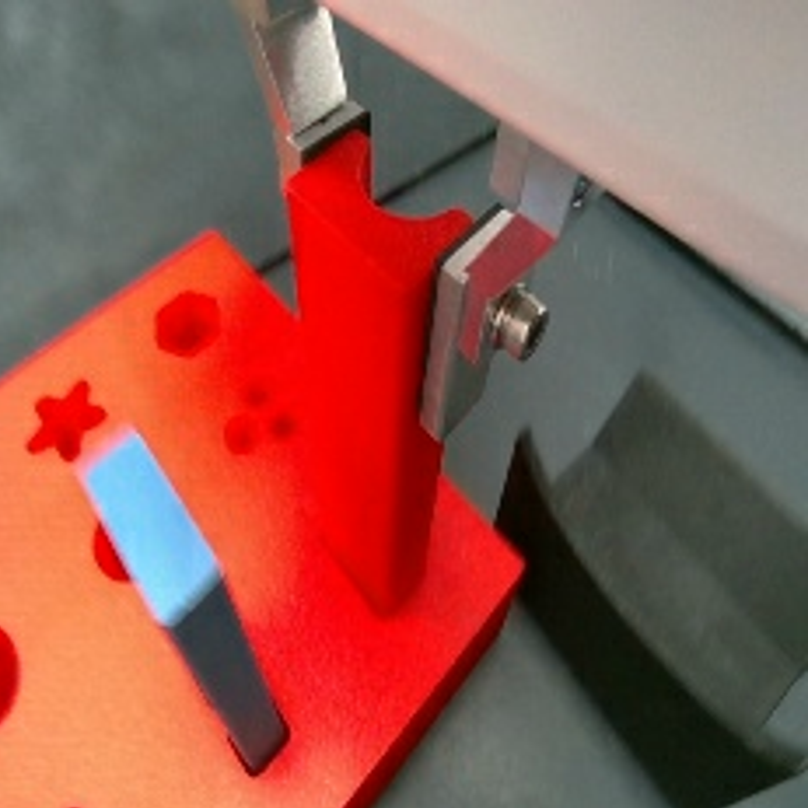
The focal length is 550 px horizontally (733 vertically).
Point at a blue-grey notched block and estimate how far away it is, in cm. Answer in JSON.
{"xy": [162, 547], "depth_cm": 12.2}
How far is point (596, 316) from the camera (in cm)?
35.3
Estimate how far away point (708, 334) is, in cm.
34.3
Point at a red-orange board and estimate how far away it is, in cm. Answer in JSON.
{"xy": [78, 701], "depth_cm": 20.8}
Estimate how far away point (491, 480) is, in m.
0.30
